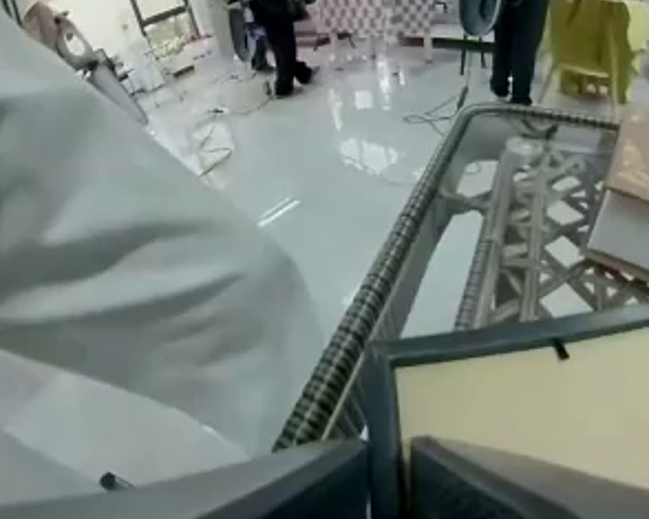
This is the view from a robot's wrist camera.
farther item, the surface at <639, 54> vs the surface at <572, 299>: The surface at <639, 54>.
the surface at <632, 422> vs the surface at <321, 78> nearer: The surface at <632, 422>.
straight-line distance the surface at <632, 422> to the surface at <321, 78>: 3.07 m.
additional distance the surface at <352, 111> beyond the surface at <515, 308>: 1.94 m.
